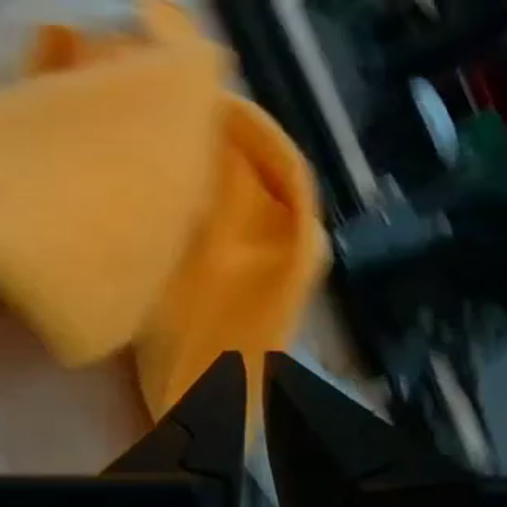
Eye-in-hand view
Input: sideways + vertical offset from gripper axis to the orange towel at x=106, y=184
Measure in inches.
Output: 1.7 in left, then 1.3 in up
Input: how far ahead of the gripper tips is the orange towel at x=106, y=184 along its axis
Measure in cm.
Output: Approximately 6.2 cm
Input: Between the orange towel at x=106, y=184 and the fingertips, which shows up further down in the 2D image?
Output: The fingertips
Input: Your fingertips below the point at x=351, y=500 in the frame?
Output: No
